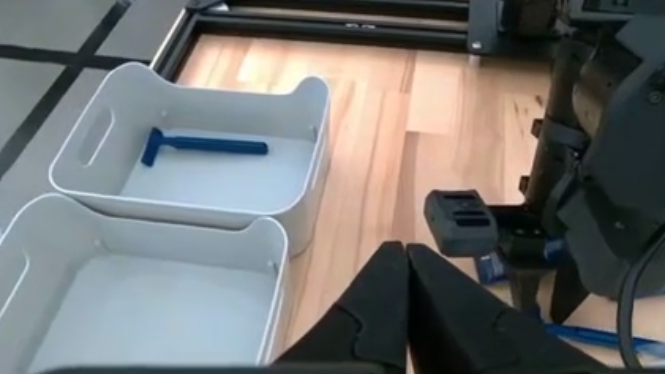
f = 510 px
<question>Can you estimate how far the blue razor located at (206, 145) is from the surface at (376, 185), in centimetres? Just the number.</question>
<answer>16.1</answer>
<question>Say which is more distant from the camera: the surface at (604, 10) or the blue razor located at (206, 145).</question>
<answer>blue razor located at (206, 145)</answer>
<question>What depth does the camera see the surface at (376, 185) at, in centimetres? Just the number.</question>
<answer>44.9</answer>
